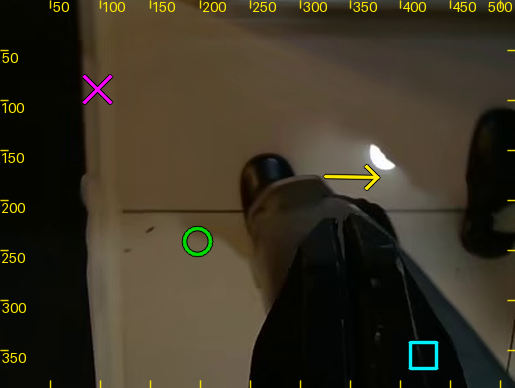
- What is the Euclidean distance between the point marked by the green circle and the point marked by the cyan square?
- about 56.2 cm
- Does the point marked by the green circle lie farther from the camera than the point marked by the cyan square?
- yes
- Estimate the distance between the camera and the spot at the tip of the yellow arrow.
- about 64.0 cm
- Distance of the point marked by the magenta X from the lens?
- about 60.0 cm
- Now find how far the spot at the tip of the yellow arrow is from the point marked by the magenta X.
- about 34.0 cm
